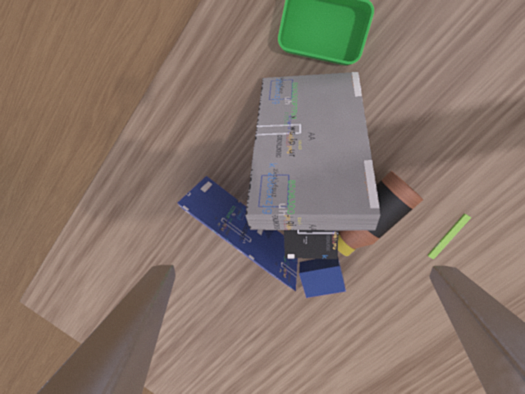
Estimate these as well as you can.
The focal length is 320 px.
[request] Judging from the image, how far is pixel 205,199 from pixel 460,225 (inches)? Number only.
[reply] 12.4
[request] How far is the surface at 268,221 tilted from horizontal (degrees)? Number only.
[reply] 36
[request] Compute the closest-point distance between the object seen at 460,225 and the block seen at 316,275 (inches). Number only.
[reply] 4.4
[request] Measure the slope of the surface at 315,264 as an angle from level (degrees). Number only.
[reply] 90
